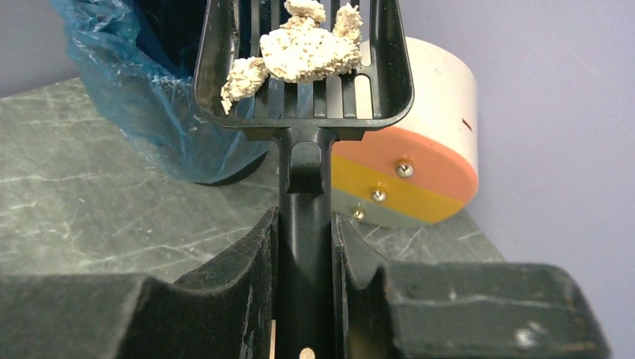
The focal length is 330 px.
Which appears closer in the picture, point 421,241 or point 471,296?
point 471,296

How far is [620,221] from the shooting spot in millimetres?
437

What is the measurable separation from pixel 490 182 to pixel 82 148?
0.678 metres

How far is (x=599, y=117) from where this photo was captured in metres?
0.403

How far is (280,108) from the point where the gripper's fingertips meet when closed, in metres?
0.060

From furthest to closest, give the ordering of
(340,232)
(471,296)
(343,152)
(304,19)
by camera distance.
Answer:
(343,152) → (304,19) → (340,232) → (471,296)

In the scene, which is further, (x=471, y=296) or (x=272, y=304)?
(x=272, y=304)

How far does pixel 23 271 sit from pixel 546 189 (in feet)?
2.449

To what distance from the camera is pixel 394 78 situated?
16.6 centimetres

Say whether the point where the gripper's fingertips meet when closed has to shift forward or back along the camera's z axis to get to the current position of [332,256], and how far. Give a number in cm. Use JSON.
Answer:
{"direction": "back", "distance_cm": 2.7}

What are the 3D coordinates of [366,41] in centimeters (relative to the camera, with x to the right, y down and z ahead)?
(2.4, -7.7, 18.4)

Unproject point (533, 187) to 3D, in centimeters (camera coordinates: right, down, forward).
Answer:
(33.4, 1.5, 51.3)

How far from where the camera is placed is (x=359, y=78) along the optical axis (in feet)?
0.589

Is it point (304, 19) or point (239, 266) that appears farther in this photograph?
point (304, 19)

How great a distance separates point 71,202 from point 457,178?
0.533 metres

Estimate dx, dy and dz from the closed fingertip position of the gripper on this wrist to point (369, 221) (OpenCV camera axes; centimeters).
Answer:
(8.2, 5.4, 39.3)

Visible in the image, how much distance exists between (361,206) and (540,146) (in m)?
0.279

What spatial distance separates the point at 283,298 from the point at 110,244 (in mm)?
447

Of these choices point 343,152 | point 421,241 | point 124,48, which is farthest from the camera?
point 421,241

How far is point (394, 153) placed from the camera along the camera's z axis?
14.73 inches

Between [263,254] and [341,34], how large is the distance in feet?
0.416

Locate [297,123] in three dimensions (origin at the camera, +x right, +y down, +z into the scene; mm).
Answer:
(-11, -24, 142)

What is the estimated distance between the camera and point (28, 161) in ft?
1.566

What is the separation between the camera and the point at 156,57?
1.287 ft

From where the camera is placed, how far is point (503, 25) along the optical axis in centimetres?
44.3

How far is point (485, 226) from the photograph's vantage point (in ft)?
2.045

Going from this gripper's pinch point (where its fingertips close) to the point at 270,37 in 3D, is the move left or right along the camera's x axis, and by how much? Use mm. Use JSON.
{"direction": "left", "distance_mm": 21}
